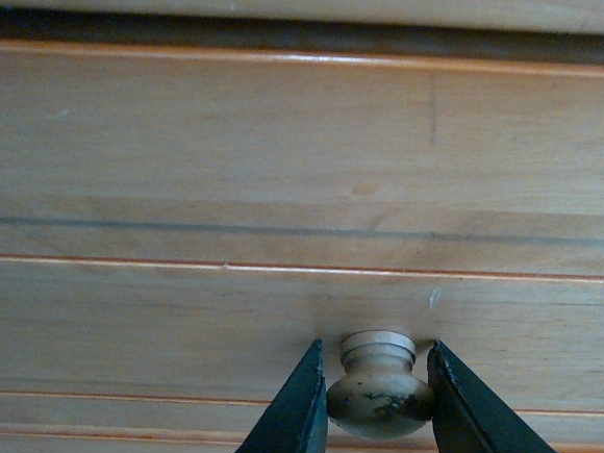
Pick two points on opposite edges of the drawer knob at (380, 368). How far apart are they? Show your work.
True size ≈ 2.3 cm
Endpoints: (380, 330), (380, 437)
Apparent size = 437 - 330 = 107 px
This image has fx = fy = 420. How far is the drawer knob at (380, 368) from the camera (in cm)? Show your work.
Distance from the camera = focal length * true size / apparent size = 420 * 2.3 / 107 = 9.0 cm
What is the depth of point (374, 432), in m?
0.09
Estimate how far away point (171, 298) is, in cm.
8.8
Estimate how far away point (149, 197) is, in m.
0.07
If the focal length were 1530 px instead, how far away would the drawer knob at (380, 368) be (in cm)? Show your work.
Distance from the camera = focal length * true size / apparent size = 1530 * 2.3 / 107 = 32.9 cm
